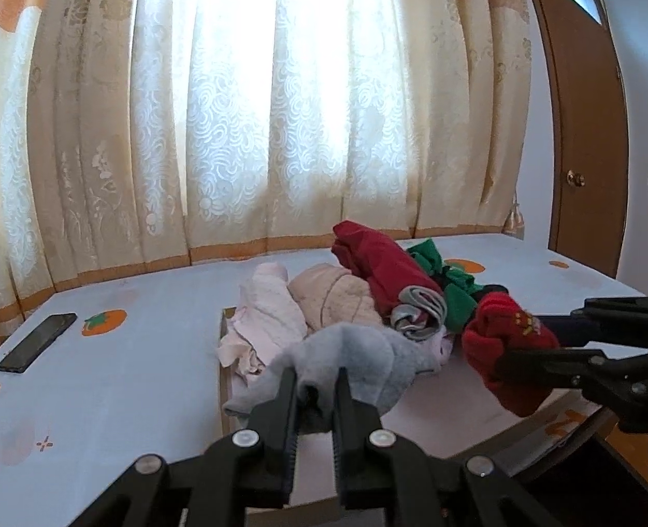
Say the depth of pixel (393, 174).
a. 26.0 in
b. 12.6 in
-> a
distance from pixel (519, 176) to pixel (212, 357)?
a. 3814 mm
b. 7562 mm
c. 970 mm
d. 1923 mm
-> c
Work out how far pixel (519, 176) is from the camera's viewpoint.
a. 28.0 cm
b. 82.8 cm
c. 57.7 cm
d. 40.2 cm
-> b
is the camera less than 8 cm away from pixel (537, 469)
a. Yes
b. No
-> b
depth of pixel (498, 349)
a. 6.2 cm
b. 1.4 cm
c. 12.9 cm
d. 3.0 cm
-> c
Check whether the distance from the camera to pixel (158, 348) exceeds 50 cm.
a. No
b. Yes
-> a
